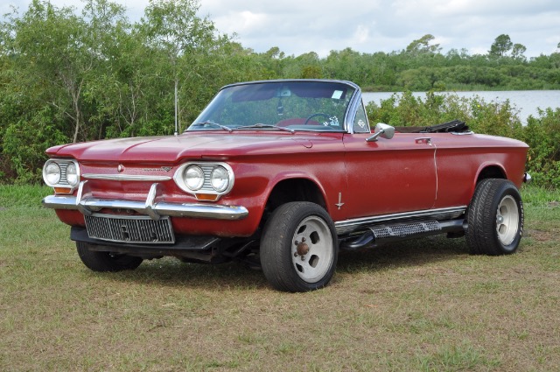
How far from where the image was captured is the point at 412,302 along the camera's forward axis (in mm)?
5984

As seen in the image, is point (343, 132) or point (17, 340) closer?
point (17, 340)

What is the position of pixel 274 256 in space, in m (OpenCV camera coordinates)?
(-0.04, 0.50, 6.20)

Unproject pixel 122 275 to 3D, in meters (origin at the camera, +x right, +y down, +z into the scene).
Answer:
(-1.30, 0.73, 7.20)

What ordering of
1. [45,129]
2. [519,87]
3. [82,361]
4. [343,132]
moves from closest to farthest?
1. [82,361]
2. [343,132]
3. [45,129]
4. [519,87]

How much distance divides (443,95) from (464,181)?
11.5m

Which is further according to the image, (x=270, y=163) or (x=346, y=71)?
(x=346, y=71)

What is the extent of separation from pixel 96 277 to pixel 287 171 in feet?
6.18

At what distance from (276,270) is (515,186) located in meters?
3.47

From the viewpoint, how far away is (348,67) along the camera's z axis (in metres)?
30.8

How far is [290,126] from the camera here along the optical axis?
7.15 metres

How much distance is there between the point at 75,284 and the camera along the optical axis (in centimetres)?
677

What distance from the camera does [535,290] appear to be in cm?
645

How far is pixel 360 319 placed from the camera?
5.46 metres

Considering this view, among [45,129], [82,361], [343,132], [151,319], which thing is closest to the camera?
[82,361]

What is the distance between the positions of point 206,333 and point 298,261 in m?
1.46

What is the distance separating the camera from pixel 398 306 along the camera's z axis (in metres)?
5.84

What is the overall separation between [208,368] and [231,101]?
3594mm

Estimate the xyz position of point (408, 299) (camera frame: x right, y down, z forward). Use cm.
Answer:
(89, 79, 608)

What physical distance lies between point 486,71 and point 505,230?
22.5 metres

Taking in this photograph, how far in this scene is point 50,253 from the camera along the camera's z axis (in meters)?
8.31

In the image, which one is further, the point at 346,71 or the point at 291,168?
the point at 346,71

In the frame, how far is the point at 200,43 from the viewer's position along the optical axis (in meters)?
16.9
